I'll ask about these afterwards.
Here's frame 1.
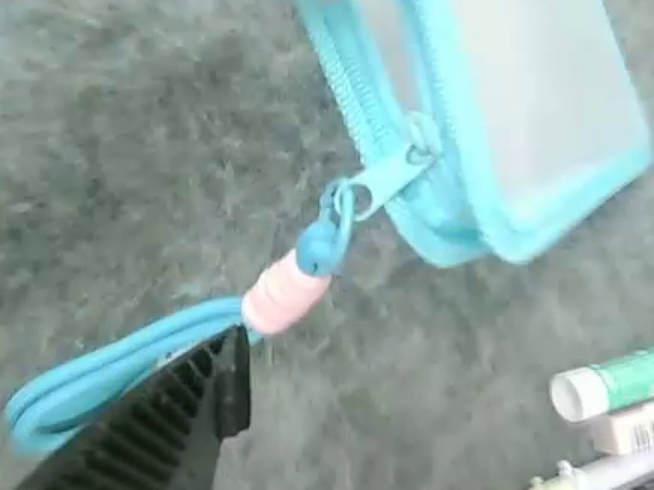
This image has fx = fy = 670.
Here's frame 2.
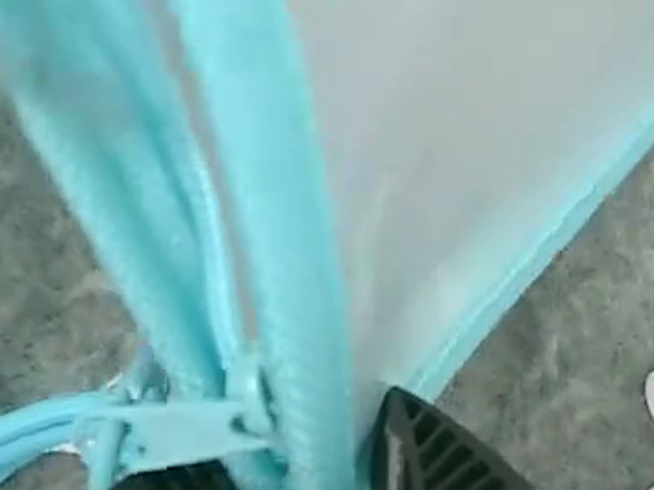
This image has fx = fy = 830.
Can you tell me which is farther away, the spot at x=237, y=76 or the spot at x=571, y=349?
the spot at x=571, y=349
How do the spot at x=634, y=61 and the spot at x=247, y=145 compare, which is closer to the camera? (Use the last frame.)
the spot at x=247, y=145
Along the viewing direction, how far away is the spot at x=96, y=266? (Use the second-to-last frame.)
0.234 m
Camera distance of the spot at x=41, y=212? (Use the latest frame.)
0.206 m
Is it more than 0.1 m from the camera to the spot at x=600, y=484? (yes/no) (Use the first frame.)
yes
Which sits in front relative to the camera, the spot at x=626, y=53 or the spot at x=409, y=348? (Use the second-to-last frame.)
the spot at x=409, y=348
